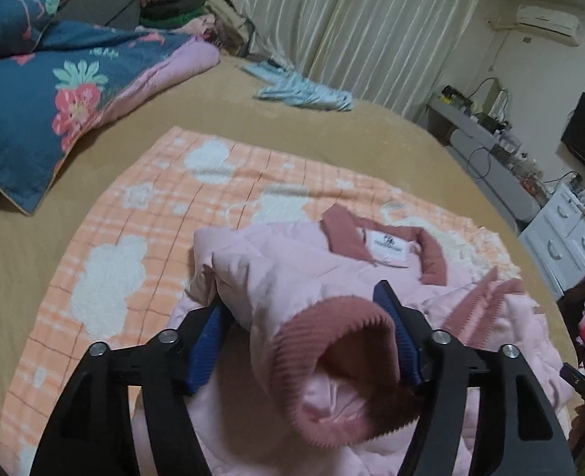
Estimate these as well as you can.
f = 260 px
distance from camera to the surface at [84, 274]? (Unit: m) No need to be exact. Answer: 0.24
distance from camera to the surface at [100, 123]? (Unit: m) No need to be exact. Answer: 0.39
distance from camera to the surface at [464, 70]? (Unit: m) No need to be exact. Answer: 1.94
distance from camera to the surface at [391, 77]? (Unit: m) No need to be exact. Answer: 2.10
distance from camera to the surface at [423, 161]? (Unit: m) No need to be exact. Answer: 0.89
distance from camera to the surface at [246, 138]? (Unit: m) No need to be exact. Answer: 0.57
